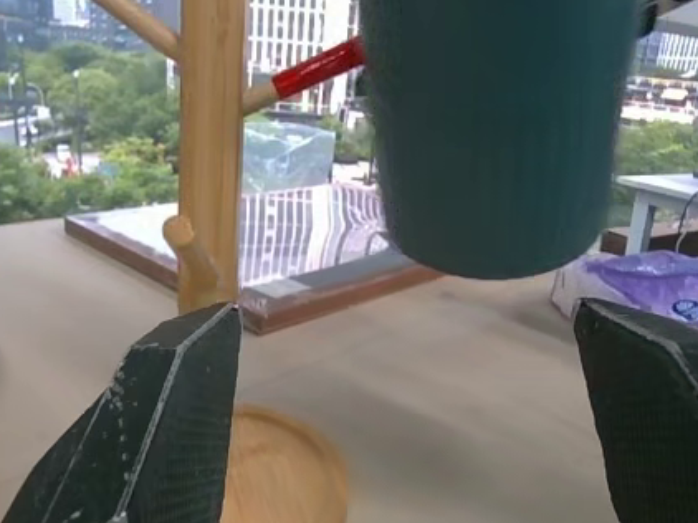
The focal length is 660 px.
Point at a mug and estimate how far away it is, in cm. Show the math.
Pixel: (508, 144)
Edges: (367, 101), (627, 71)
Span in pixels = √((627 − 367)² + (101 − 71)²) = 262 px
Real span ≈ 9.0 cm
Distance from the camera = focal length × real span ÷ span in pixels = 660 × 9.0 ÷ 262 = 22.7 cm
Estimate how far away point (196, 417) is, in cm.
7.8
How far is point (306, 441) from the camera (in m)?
0.30
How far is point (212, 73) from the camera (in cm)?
20.9
